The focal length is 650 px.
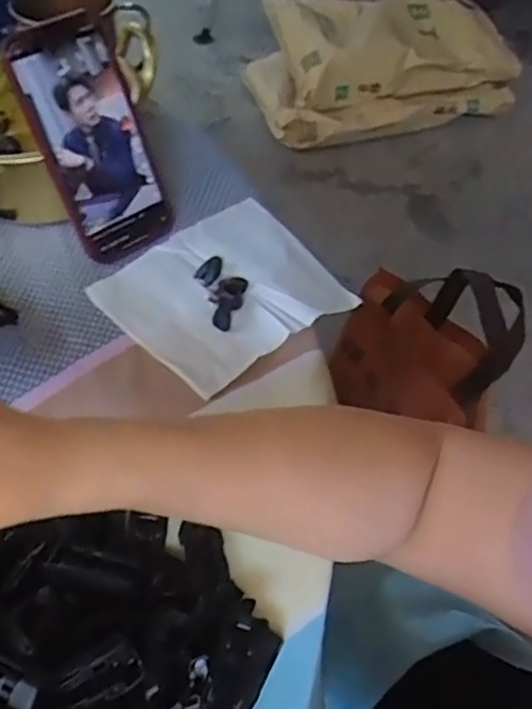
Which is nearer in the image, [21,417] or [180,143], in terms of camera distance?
[21,417]

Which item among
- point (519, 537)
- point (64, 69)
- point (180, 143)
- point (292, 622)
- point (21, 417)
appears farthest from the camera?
point (180, 143)

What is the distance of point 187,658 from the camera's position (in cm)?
28.9

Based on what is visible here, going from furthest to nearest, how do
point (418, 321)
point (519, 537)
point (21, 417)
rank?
point (418, 321) > point (519, 537) > point (21, 417)

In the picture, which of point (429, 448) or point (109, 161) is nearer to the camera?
point (429, 448)

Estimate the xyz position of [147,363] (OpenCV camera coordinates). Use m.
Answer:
(-0.079, 0.006, 0.436)

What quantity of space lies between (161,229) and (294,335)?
151mm

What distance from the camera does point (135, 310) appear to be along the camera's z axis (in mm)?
467

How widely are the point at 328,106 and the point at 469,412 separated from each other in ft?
5.048

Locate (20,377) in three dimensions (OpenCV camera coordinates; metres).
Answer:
(-0.164, 0.015, 0.431)

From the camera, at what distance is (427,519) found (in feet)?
1.080

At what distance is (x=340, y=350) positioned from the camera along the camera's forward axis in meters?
0.854

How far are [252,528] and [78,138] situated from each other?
12.22 inches

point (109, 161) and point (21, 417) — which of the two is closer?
point (21, 417)

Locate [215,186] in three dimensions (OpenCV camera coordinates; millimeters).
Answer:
(-46, -150, 590)

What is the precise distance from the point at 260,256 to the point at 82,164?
145mm

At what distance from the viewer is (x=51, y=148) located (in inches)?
18.27

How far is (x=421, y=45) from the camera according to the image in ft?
7.174

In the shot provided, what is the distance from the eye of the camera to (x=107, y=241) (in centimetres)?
50.3

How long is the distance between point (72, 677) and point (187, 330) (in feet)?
0.808

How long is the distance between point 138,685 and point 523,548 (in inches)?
7.23

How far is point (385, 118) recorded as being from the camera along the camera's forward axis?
213.4 centimetres

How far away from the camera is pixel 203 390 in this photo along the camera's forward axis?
418mm
